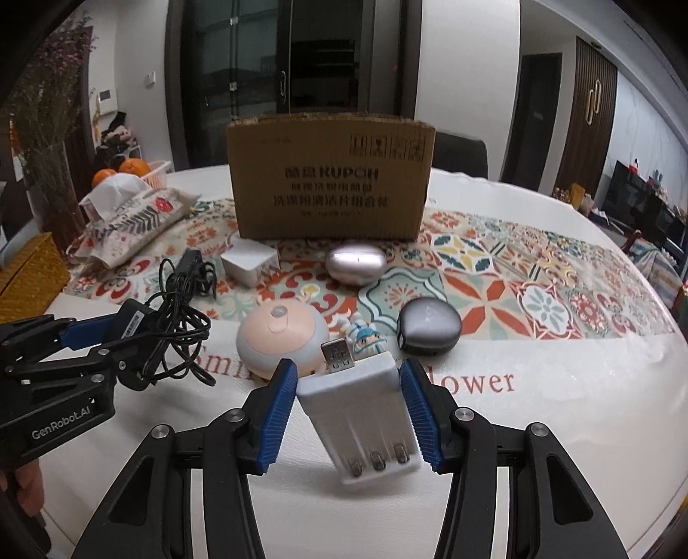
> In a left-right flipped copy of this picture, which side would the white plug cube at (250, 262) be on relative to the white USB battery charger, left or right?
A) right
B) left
A)
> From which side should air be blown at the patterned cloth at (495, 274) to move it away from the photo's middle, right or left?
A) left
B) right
A)
